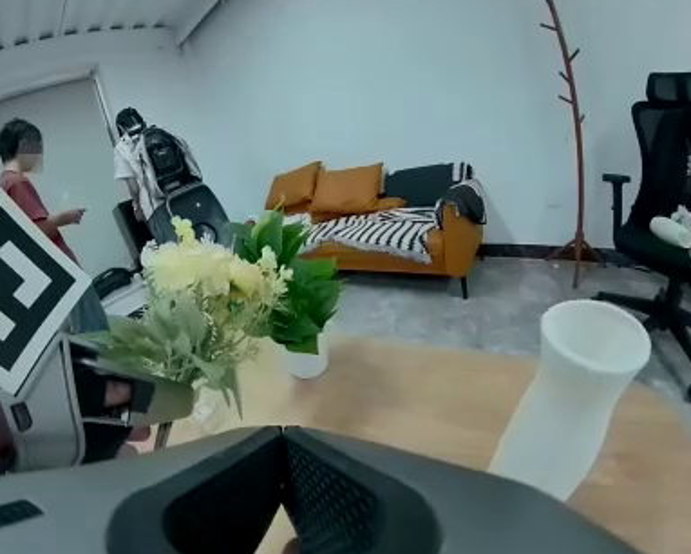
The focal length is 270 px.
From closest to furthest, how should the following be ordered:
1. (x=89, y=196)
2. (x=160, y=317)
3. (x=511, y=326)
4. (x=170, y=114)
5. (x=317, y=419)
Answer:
(x=160, y=317) < (x=317, y=419) < (x=511, y=326) < (x=89, y=196) < (x=170, y=114)

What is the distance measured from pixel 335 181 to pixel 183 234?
1880mm

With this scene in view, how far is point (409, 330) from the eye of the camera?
1290 mm

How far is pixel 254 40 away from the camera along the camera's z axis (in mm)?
1905

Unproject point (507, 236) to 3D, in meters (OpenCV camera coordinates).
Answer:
(1.044, -0.266, 1.712)

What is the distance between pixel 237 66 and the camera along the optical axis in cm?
209.6

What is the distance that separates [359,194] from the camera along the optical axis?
188.6cm

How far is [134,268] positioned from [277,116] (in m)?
1.976

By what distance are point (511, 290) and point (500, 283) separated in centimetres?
9.2

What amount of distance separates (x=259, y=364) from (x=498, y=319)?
1.115m

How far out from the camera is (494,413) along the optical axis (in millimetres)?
357

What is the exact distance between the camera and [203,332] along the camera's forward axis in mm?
196

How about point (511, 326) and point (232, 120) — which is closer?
point (511, 326)

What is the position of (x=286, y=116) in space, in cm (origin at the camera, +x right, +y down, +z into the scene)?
(-44.8, -135.8, 212.6)

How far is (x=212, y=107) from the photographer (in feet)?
8.016

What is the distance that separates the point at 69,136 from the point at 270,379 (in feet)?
9.993

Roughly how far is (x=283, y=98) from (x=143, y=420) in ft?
8.268

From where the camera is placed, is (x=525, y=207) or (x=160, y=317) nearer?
(x=160, y=317)

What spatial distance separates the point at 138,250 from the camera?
1.791 metres

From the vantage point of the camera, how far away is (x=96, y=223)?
6.341 feet

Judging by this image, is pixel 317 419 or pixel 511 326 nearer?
pixel 317 419

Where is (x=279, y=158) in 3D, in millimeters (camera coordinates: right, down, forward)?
(-562, -1078, 2341)

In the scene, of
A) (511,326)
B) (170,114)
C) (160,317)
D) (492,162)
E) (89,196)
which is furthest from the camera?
(170,114)
